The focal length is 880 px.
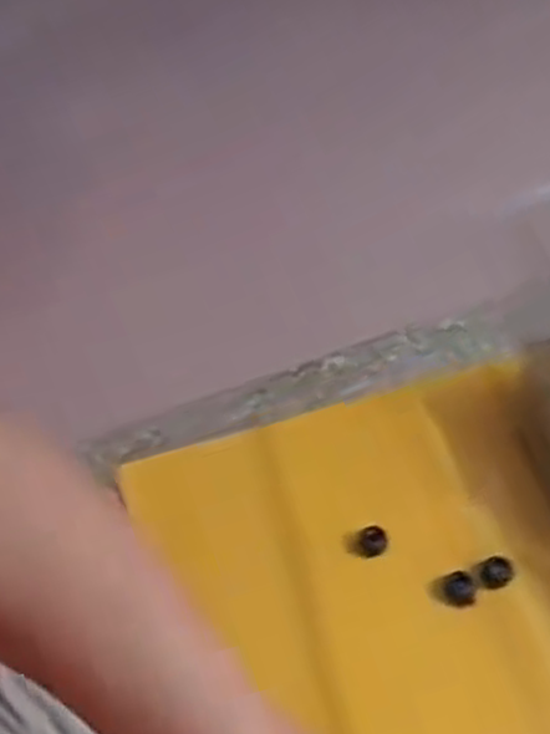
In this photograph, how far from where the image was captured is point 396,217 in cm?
126.3

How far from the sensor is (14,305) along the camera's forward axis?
59.2 cm

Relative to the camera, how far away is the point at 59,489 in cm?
31.8

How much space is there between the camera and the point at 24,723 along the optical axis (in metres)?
0.45

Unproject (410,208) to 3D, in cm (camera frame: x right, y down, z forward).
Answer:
(19.3, -22.7, 127.6)

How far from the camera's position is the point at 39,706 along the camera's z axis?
0.46m

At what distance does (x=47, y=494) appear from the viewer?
319mm

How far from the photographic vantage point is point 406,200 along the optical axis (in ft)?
4.13

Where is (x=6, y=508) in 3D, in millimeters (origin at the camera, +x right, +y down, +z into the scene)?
(-99, 52, 324)

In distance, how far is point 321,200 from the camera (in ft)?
3.66

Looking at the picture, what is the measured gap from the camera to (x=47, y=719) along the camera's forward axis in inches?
17.69

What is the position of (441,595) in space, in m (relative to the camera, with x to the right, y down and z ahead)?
(0.082, 0.113, 0.438)
